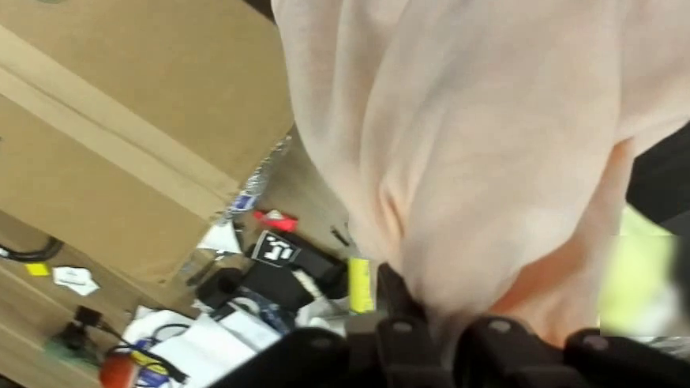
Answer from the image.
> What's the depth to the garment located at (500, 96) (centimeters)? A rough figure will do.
15 centimeters
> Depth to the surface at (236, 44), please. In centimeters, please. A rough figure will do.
48 centimeters
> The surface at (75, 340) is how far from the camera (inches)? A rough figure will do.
45 inches
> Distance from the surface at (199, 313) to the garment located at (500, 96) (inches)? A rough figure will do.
40 inches
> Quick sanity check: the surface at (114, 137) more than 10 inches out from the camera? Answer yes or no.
yes
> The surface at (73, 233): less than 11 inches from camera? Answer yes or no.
no
